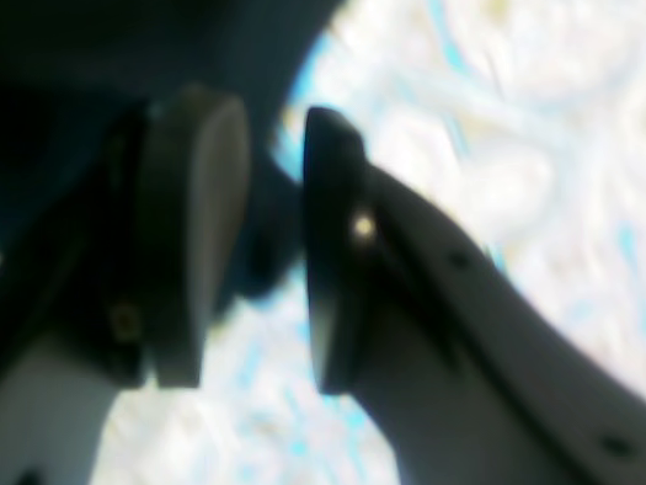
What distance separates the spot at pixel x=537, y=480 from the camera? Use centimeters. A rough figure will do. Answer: I'd estimate 6 cm.
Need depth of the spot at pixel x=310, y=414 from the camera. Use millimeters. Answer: Approximately 245 mm.
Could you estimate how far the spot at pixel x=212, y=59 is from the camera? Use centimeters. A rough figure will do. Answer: 19 cm or so.
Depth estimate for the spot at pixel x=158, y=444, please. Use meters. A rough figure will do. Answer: Its depth is about 0.23 m.
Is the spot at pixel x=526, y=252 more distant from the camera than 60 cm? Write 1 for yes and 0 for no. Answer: 0
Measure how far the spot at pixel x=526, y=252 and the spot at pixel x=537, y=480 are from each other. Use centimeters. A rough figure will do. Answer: roughly 20 cm
